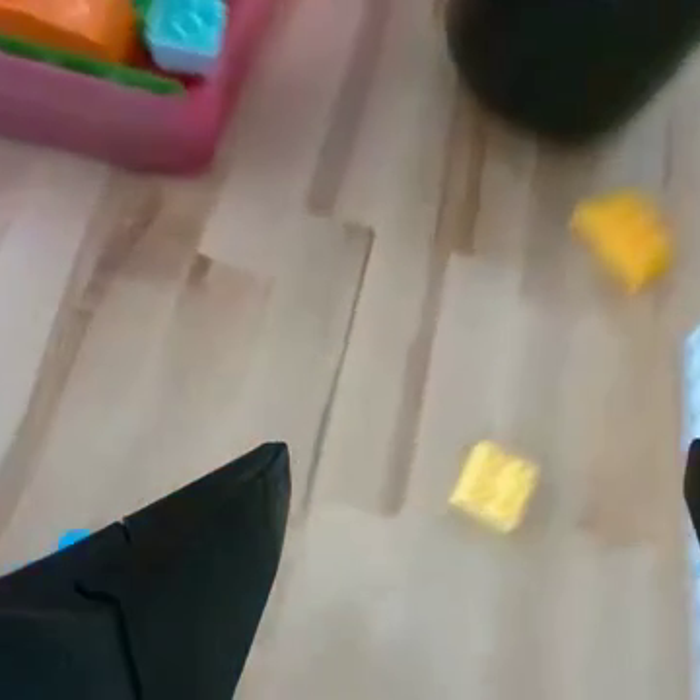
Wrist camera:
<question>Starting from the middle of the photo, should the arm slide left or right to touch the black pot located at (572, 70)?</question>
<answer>right</answer>
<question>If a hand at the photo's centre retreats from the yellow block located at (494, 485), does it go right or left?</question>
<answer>left</answer>
